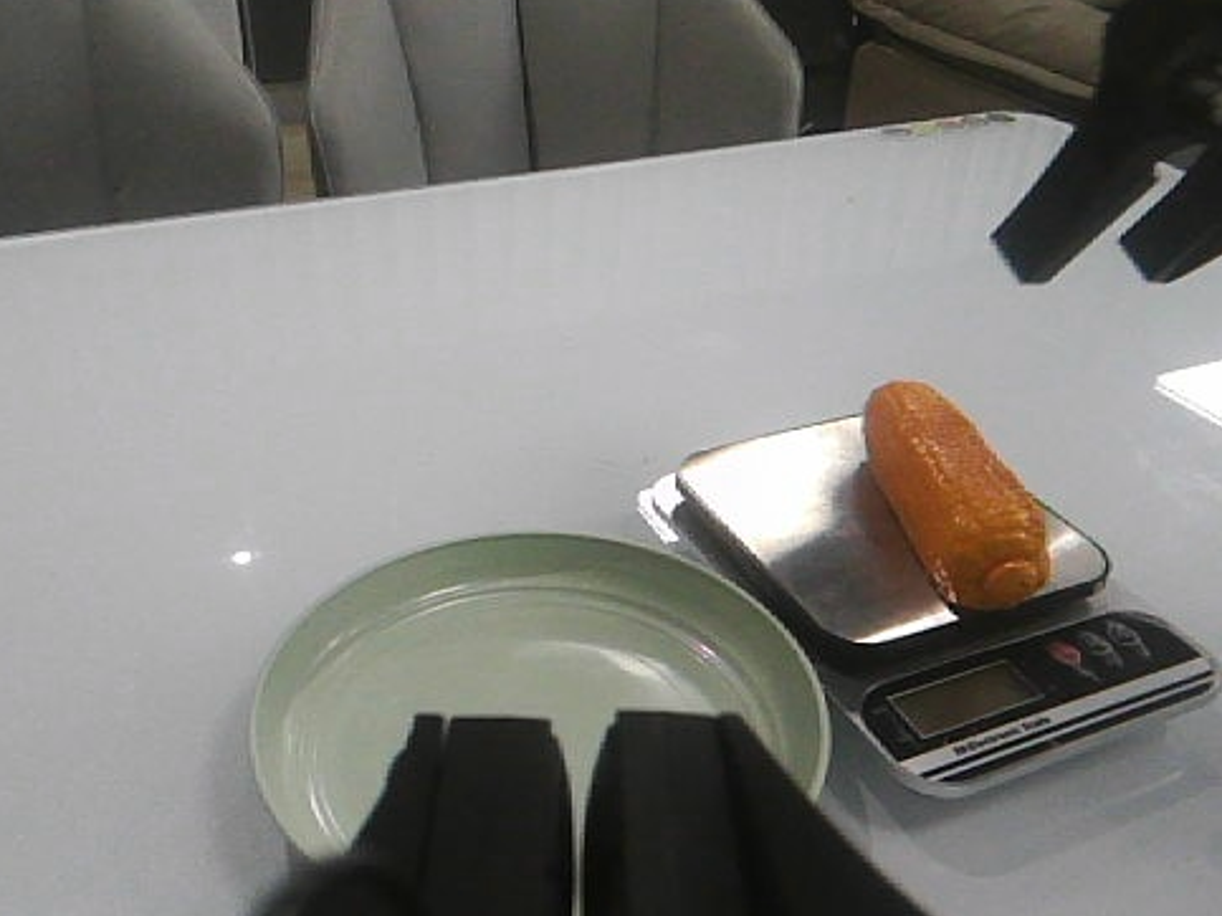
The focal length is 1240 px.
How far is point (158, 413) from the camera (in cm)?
64.1
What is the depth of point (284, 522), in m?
0.566
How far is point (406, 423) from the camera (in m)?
0.639
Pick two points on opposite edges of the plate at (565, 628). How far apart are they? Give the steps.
Physical size ≈ 19.5 cm
Opposite edges: (253, 714), (798, 648)
Size in the image = √((798 - 253)² + (714 - 648)²) = 549 px
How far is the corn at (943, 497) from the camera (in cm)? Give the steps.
Physical size ≈ 4.3 cm
Opposite edges: (901, 522), (1002, 464)
Size in the image = √((1002 - 901)² + (522 - 464)²) = 116 px
Distance from the camera = focal length × physical size / size in the image = 1240 × 4.3 / 116 = 46.0 cm
